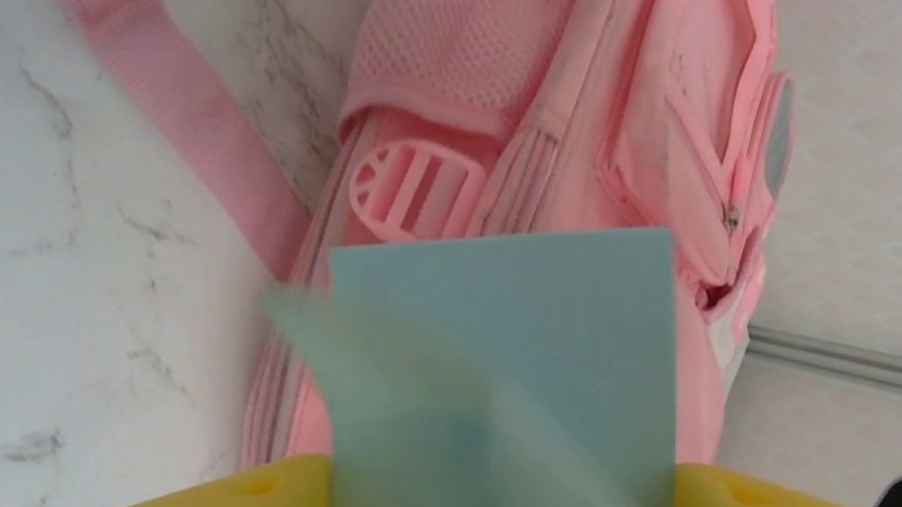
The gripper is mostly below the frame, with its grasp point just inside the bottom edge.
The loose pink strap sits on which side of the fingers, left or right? left
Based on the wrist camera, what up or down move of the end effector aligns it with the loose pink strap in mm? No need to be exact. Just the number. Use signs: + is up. 45
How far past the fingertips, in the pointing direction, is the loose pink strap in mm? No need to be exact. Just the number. 124
